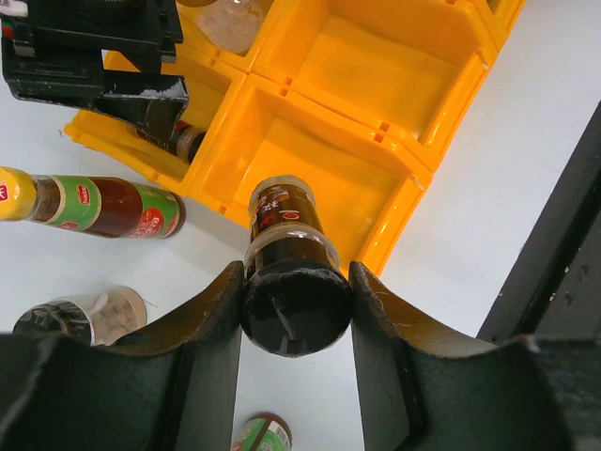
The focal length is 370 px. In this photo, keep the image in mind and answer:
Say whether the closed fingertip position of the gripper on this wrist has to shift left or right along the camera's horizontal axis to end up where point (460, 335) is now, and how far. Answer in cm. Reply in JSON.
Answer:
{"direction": "right", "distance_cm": 3.5}

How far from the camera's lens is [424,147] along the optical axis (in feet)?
1.00

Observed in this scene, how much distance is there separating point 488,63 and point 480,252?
17.0 centimetres

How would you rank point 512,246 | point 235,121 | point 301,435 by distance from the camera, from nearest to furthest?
point 235,121
point 512,246
point 301,435

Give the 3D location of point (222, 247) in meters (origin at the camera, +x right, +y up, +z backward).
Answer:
(-0.087, -0.021, -0.391)

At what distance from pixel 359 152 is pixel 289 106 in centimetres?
7.9

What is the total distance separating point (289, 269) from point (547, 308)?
321mm

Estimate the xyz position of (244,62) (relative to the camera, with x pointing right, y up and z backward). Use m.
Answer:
(-0.050, 0.141, -0.312)

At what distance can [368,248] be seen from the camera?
316 millimetres

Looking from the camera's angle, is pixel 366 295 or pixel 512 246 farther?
pixel 512 246

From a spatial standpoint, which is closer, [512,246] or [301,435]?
[512,246]

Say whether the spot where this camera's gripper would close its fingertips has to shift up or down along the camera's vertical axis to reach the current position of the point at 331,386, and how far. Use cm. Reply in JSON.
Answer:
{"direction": "down", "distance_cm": 14.1}

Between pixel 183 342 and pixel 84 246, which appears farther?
pixel 84 246

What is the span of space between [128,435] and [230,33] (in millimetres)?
361

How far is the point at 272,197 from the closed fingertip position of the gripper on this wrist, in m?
0.05

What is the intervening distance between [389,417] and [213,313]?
48mm

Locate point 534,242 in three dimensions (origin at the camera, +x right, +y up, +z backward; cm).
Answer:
(22.0, -1.4, -34.6)

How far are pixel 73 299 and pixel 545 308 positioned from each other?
43.4 cm

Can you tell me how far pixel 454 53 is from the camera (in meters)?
0.34

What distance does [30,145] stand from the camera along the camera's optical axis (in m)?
0.44

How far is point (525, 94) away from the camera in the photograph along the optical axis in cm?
34.7

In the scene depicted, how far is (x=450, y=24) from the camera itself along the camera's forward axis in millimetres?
309

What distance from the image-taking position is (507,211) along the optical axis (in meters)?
0.35

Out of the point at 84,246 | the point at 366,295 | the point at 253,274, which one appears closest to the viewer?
the point at 366,295

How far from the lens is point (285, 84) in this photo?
305mm

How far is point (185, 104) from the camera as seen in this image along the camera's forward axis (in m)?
0.27

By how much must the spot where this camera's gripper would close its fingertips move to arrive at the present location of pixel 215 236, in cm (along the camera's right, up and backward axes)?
(-9.2, 0.9, -24.3)
